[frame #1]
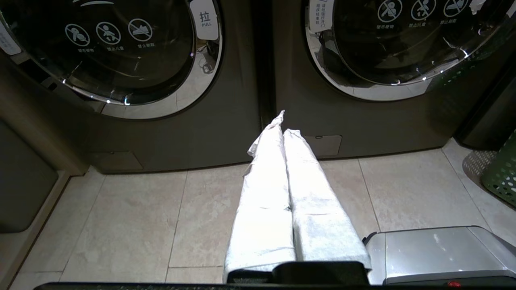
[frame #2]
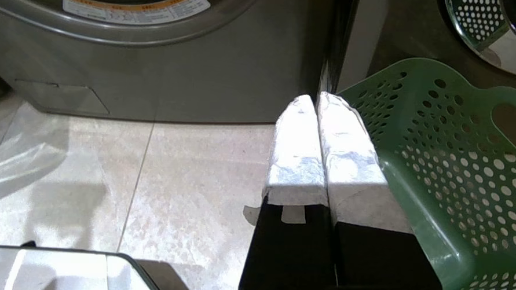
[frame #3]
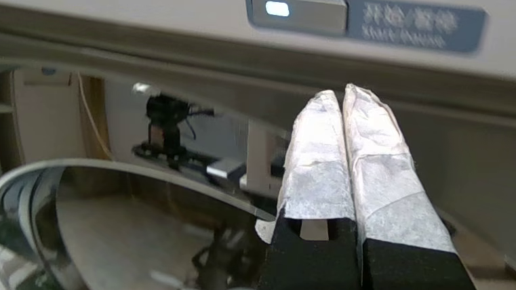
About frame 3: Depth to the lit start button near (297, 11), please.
Roughly 12.9 centimetres from the viewpoint.

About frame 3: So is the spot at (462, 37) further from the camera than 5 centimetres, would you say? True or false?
True.

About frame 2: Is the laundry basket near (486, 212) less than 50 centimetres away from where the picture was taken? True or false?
False.

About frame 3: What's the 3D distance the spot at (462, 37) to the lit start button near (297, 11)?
I get 4.8 centimetres.

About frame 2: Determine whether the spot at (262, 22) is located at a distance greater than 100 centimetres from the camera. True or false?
False.

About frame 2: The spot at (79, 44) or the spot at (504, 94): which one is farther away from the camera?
The spot at (79, 44) is the farther one.

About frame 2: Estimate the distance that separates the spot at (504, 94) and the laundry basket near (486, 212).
Close to 25.1 centimetres.

